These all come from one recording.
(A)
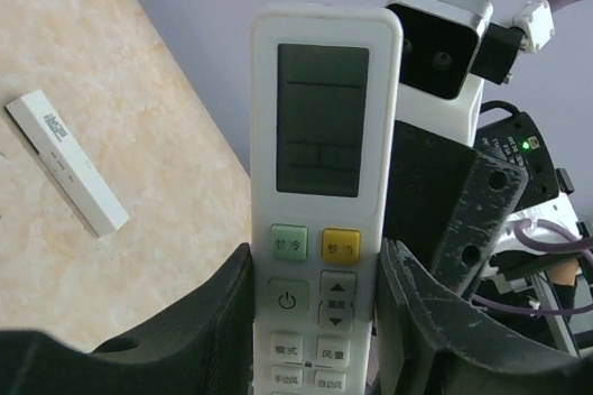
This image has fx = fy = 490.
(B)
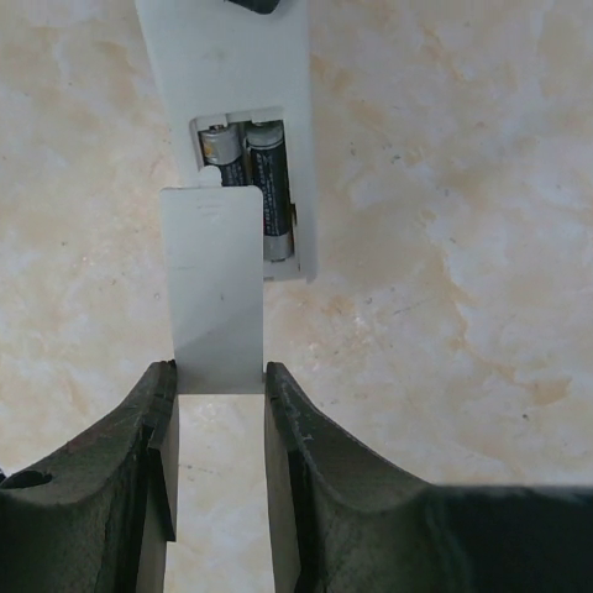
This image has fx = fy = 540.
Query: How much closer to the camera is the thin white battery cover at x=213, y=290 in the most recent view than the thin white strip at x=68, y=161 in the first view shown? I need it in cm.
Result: 32.9 cm
